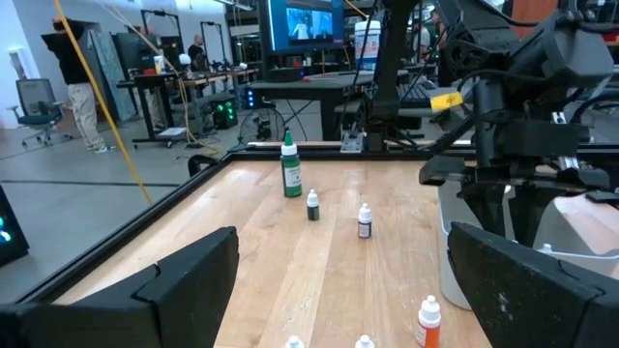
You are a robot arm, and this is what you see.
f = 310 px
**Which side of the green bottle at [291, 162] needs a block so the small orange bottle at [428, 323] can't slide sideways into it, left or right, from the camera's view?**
right

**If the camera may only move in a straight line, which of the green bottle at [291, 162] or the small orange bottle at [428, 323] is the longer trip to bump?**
the green bottle

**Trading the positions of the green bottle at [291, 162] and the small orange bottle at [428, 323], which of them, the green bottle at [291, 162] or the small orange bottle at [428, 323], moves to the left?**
the small orange bottle

